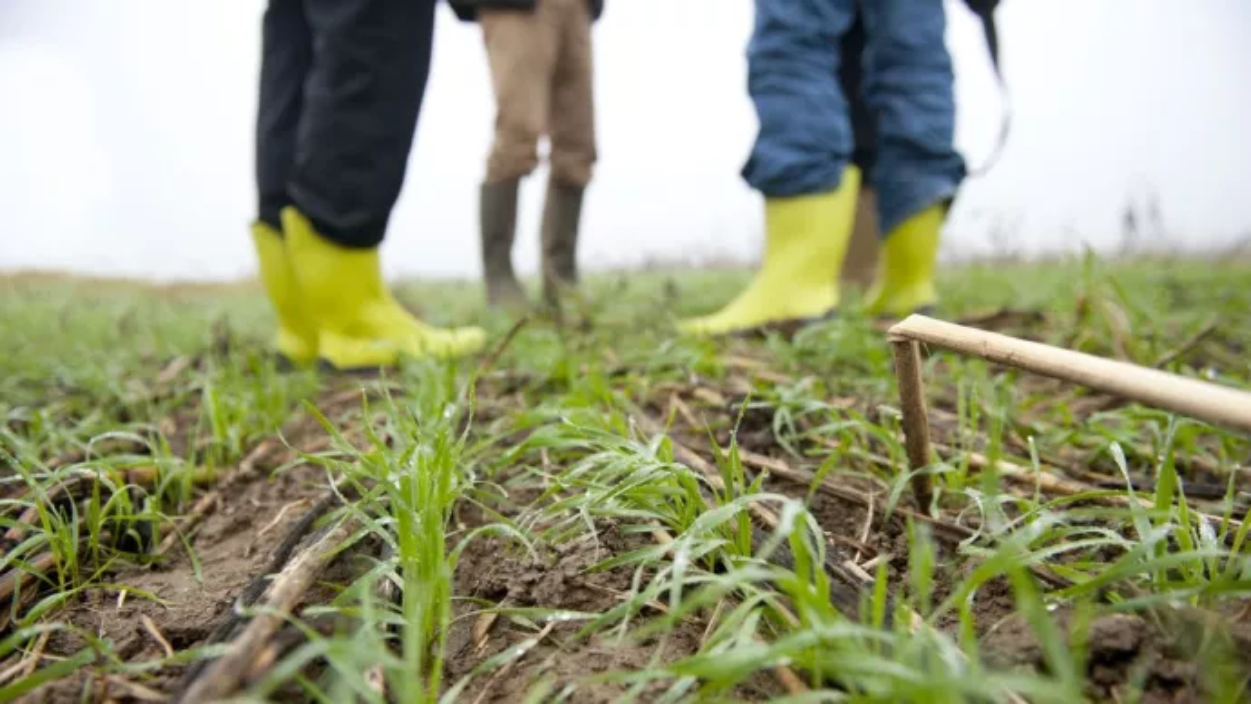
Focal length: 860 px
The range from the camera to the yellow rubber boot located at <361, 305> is 5.0 ft.
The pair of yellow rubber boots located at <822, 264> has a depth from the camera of 5.4 ft.
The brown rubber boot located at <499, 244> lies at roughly 7.8 ft from the camera.
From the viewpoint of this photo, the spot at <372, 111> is 4.5 ft away.
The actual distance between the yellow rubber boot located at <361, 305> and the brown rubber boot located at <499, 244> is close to 2.9 ft.
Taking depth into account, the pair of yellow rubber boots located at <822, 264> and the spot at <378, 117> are 2.8 ft apart.
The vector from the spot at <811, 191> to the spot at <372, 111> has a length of 2.6 ft.
